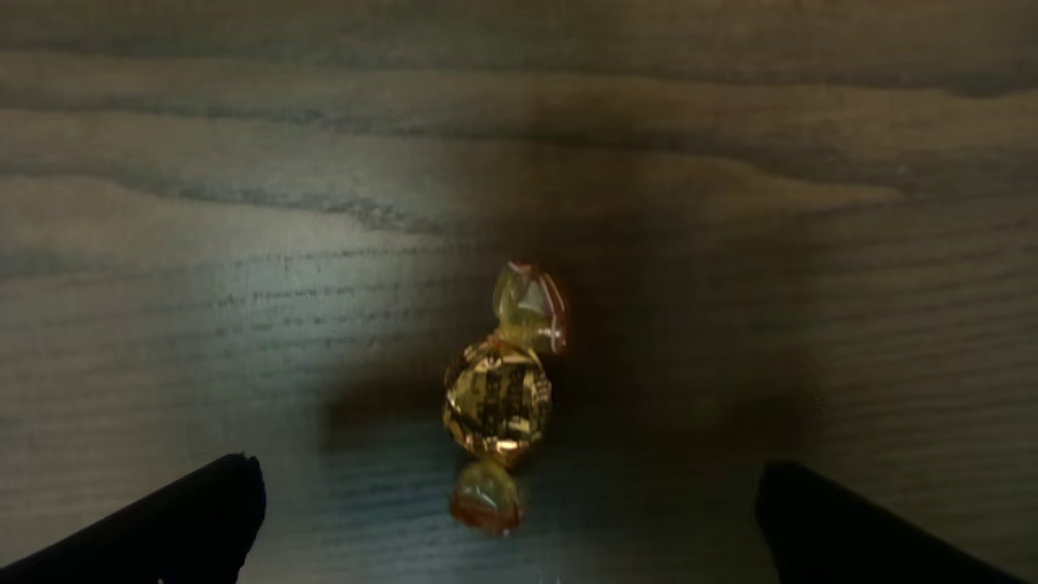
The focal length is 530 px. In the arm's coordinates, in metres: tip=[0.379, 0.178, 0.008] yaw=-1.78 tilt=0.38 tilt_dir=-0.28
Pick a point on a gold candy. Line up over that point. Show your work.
Gold candy: pixel (501, 398)
Where the gripper would land: (517, 448)
Offset right in the picture ≈ -0.003 m
Offset up in the picture ≈ 0.011 m
Picture right, in the arm's axes = (cos(yaw), sin(yaw)) = (cos(-1.78), sin(-1.78)) = (-0.208, -0.978)
Picture up, in the arm's axes = (-sin(yaw), cos(yaw)) = (0.978, -0.208)
Move = offset right * picture right + offset up * picture up = -0.003 * (-0.208, -0.978) + 0.011 * (0.978, -0.208) = (0.011, 0.001) m
New position = tip + move = (0.379, 0.178) + (0.011, 0.001) = (0.390, 0.179) m
Length of the move = sqrt(0.011^2 + 0.001^2) = 0.011 m
Already lined up (within 0.02 m)? 0.011 < 0.02, so yes
